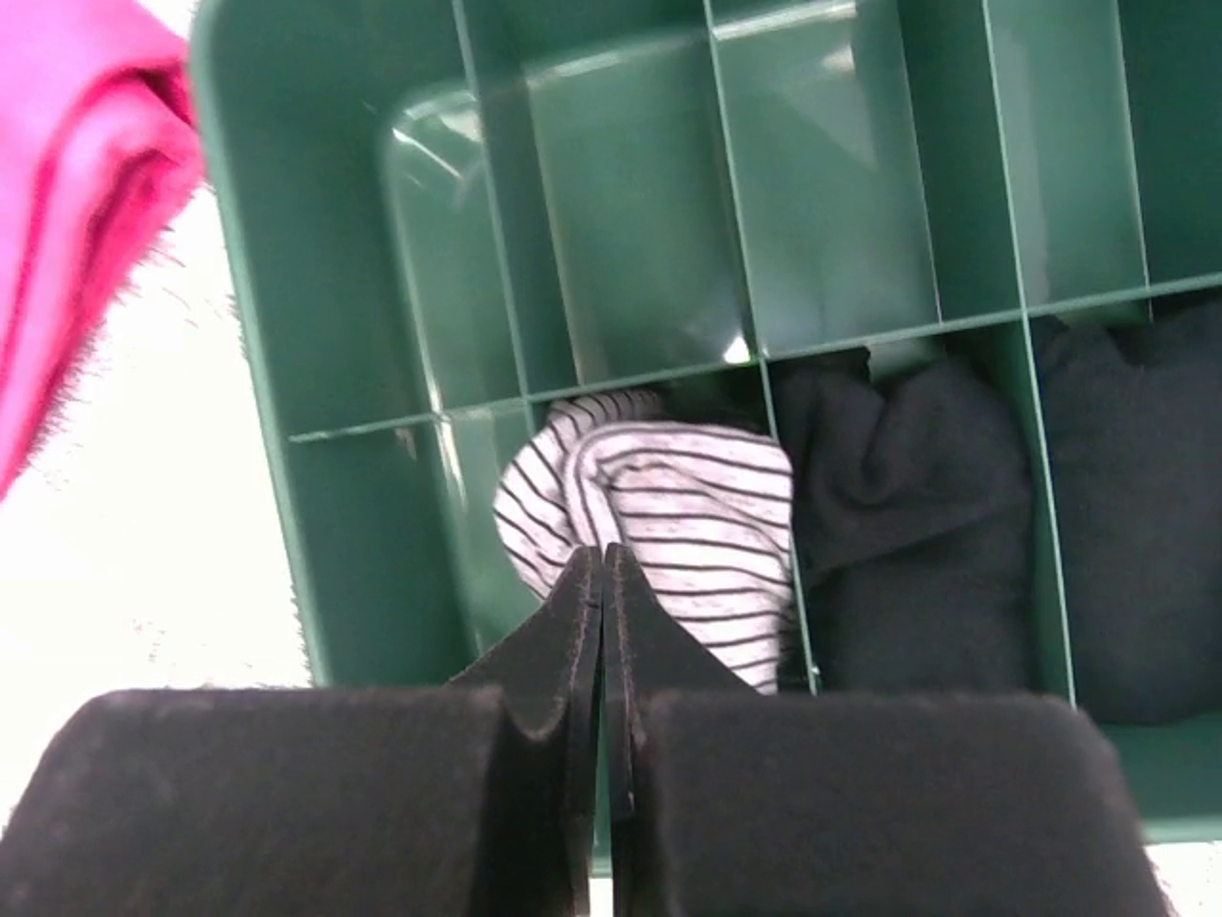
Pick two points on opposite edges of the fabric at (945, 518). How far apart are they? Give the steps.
Actual size ≈ 5.4 cm
Opposite edges: (797, 541), (1029, 506)
Apparent size = √((1029 − 797)² + (541 − 506)²) = 235 px
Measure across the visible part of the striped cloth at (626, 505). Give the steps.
Actual size ≈ 7.4 cm
Opposite edges: (515, 458), (790, 576)
Apparent size = √((790 − 515)² + (576 − 458)²) = 299 px
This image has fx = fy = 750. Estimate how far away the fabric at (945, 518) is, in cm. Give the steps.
Depth = focal length × actual size ÷ apparent size = 750 × 5.4 ÷ 235 = 17.2 cm
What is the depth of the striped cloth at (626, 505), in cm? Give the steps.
Depth = focal length × actual size ÷ apparent size = 750 × 7.4 ÷ 299 = 18.6 cm
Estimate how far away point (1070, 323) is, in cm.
19.7
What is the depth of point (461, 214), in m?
0.255
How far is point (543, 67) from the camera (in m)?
0.245
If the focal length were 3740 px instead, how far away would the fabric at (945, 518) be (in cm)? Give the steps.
Depth = focal length × actual size ÷ apparent size = 3740 × 5.4 ÷ 235 = 85.9 cm
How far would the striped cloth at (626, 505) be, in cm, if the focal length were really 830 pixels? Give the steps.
Depth = focal length × actual size ÷ apparent size = 830 × 7.4 ÷ 299 = 20.5 cm
